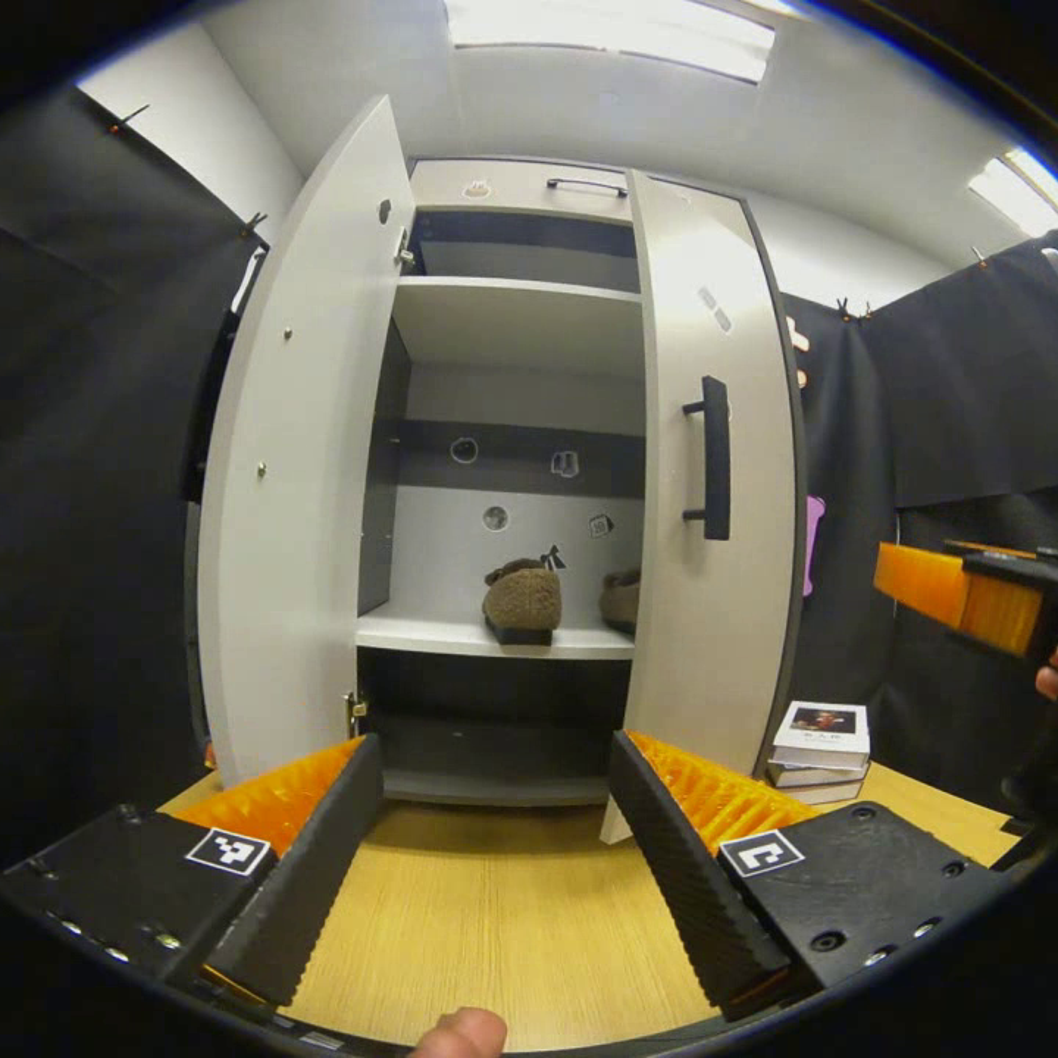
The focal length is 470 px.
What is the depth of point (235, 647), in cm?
20.7
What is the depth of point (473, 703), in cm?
70.4
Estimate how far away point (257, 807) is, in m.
0.09
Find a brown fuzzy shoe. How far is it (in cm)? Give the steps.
Location: (526, 589)
Endpoints: (484, 601), (560, 601)
Size in pixels = 560 - 484 = 76 px
Physical size ≈ 7.7 cm
Depth = focal length × physical size / size in pixels = 470 × 7.7 / 76 = 47.6 cm
